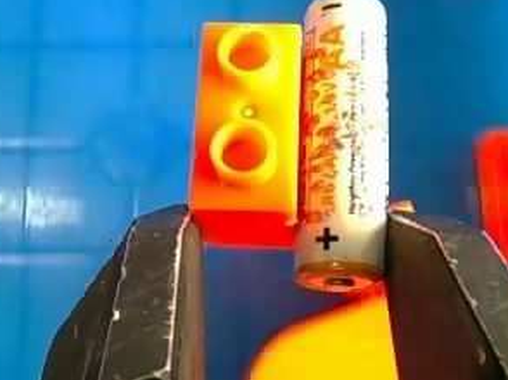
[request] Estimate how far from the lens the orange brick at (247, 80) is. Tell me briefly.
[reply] The camera sees the orange brick at (247, 80) at a depth of 10.2 cm.
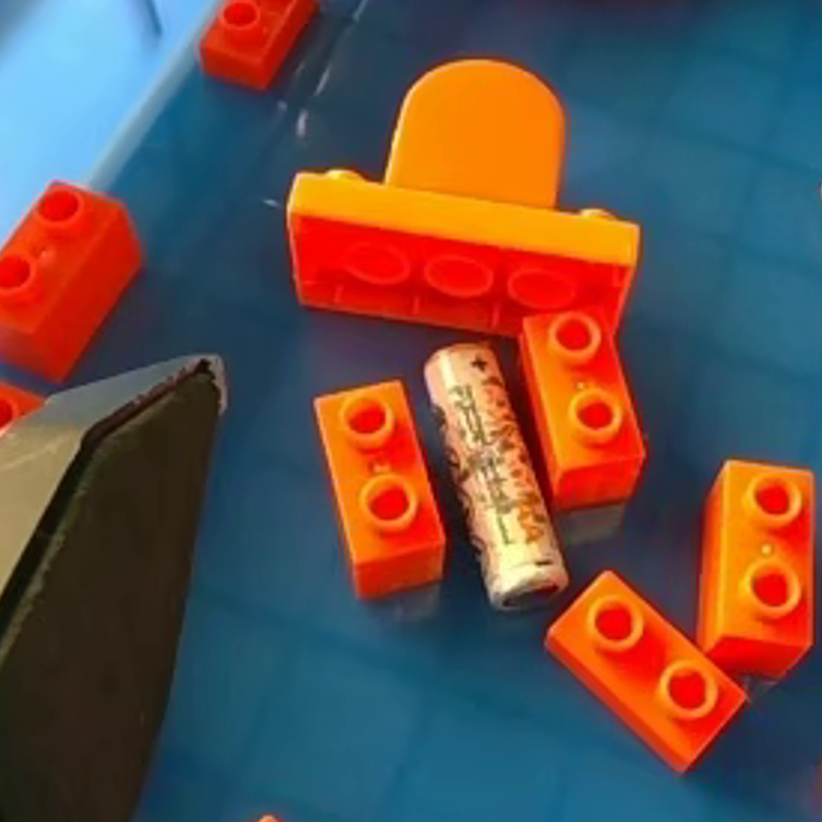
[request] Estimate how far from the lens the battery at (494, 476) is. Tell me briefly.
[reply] The camera sees the battery at (494, 476) at a depth of 19.2 cm.
